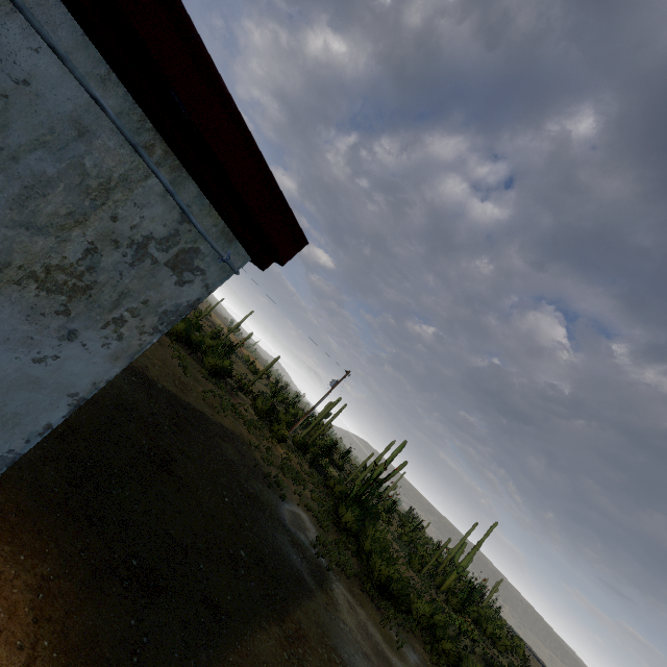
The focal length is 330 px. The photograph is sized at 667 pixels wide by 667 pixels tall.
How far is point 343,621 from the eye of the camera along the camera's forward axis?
11078mm

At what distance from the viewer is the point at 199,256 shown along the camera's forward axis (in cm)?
142

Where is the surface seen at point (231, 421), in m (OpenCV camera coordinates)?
(-6.04, 5.23, 19.81)

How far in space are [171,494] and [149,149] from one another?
904cm

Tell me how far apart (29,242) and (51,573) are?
5.43 metres

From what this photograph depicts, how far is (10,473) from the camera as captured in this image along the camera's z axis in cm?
488

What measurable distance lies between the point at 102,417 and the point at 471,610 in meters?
52.2

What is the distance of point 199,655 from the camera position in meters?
5.34

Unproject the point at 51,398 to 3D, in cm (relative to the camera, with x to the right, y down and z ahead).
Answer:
(-112, 26, 133)

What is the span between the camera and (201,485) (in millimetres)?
9953

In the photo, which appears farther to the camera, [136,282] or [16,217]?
[136,282]

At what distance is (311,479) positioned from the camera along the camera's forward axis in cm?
2525

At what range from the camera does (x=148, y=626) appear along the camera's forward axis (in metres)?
4.91

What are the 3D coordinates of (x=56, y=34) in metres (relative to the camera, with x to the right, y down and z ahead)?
(-0.74, -0.79, 0.89)

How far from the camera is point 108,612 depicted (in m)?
4.59

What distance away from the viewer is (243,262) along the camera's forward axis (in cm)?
156

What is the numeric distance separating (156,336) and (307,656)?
987 centimetres

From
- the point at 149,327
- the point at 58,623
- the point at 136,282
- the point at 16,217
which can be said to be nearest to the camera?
the point at 16,217

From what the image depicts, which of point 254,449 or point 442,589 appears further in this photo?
point 442,589

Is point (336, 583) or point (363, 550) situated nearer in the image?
point (336, 583)

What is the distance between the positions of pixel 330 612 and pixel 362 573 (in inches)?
316

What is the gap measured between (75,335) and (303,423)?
6180cm

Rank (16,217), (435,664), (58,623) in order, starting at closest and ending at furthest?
(16,217), (58,623), (435,664)
